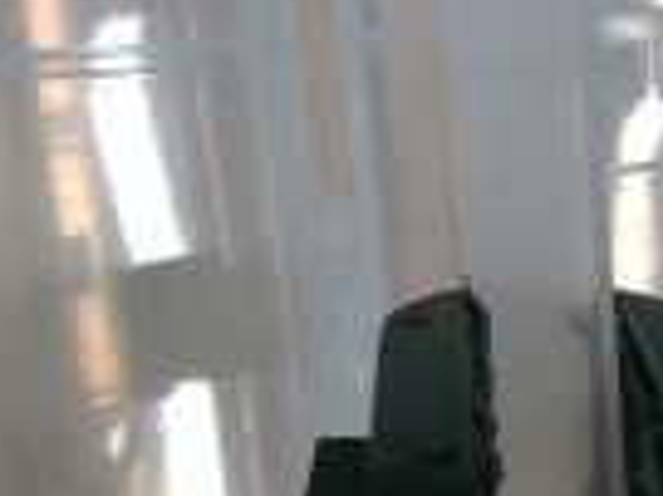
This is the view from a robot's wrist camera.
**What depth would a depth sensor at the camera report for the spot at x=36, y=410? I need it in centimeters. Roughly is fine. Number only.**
23

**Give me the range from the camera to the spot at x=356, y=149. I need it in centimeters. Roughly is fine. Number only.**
25

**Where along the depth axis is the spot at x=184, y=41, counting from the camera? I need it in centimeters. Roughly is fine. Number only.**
25

